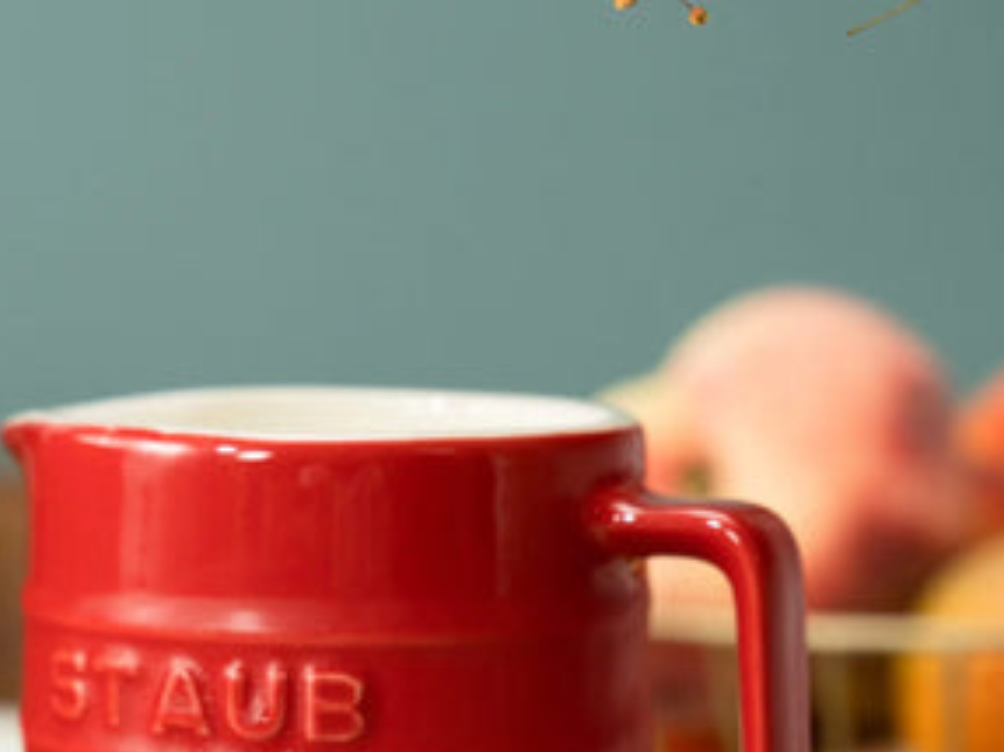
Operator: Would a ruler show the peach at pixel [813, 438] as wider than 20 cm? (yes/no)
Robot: No
